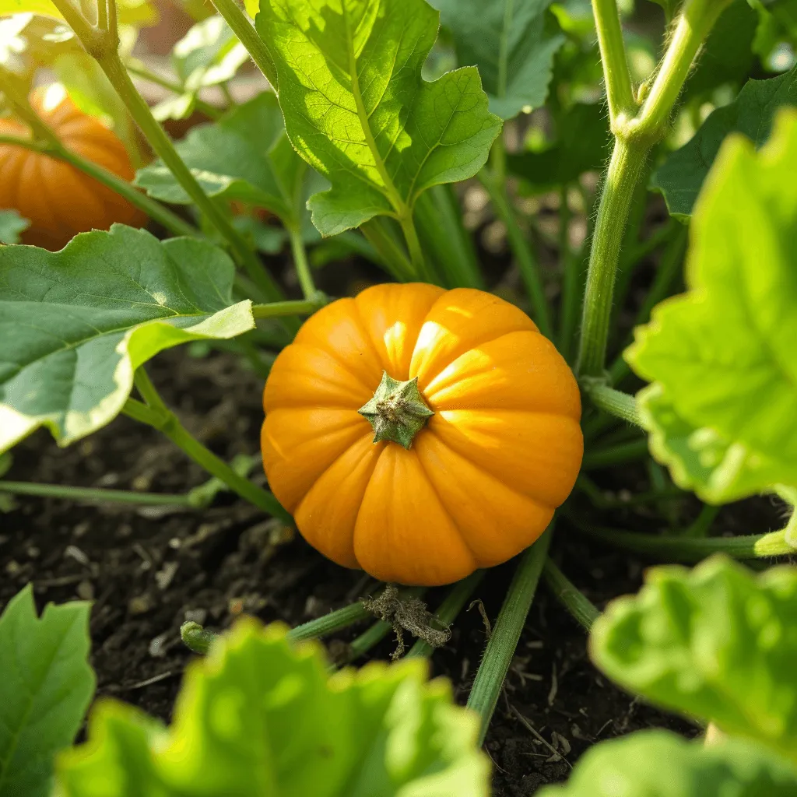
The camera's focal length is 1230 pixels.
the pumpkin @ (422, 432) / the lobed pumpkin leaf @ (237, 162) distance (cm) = 20.4
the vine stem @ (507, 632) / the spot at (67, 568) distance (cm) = 26.1
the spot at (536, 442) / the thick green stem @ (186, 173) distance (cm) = 21.2
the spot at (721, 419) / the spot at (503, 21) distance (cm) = 33.0
